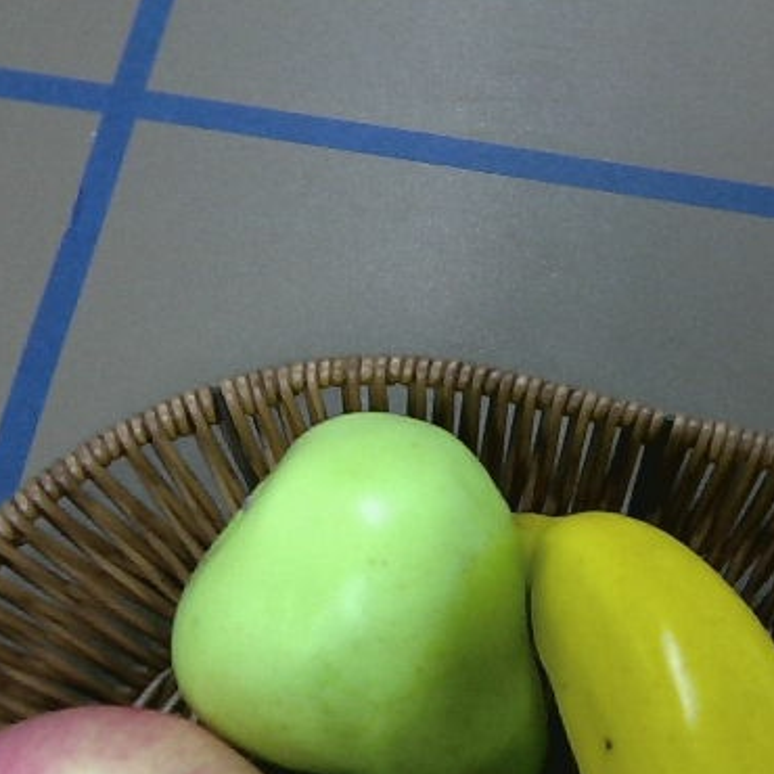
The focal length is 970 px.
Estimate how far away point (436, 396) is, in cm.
22.7
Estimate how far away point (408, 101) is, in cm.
29.0
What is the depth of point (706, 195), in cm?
28.5
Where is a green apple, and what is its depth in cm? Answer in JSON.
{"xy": [350, 634], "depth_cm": 17.1}
